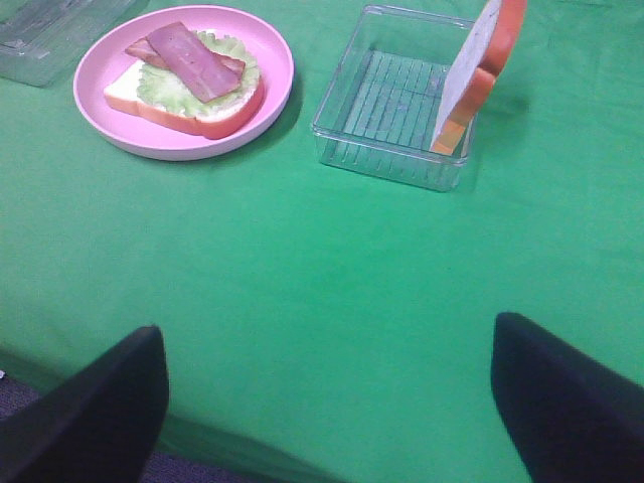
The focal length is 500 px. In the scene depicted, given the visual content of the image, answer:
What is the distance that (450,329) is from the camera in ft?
1.181

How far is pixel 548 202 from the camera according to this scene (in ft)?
1.407

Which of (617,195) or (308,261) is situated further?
(617,195)

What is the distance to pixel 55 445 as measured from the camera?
7.3 cm

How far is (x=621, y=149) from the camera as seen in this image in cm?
46.7

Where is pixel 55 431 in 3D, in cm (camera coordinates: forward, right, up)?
(7.5, -3.9, -3.1)

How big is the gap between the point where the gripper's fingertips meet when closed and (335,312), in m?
0.248

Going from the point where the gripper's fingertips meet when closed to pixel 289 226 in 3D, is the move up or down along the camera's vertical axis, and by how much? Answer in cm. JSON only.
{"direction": "up", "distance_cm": 2.9}

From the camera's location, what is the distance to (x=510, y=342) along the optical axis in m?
0.109

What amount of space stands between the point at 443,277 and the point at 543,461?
291 mm

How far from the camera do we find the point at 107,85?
18.85 inches

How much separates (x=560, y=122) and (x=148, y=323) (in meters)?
0.411

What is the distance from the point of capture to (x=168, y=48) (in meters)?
0.480

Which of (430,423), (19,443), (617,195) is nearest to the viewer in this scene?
(19,443)

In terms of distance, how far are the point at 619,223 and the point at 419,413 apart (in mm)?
236

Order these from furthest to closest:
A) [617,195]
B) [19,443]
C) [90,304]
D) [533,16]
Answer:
[533,16], [617,195], [90,304], [19,443]

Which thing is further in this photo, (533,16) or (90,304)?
(533,16)

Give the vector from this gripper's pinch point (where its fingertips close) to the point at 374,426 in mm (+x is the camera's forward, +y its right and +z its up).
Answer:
(201, 33, -97)

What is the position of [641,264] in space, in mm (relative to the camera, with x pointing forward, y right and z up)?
(394, 248, -31)

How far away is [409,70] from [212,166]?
233 millimetres

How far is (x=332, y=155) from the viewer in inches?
17.41

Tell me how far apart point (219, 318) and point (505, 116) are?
331 millimetres

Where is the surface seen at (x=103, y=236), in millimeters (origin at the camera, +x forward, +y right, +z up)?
(402, -174, -10)

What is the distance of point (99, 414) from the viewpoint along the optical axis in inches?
3.42

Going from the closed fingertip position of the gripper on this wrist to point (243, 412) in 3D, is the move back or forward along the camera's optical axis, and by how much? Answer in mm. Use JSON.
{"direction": "forward", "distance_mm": 207}

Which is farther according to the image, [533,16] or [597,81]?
[533,16]

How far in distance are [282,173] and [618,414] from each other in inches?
15.09
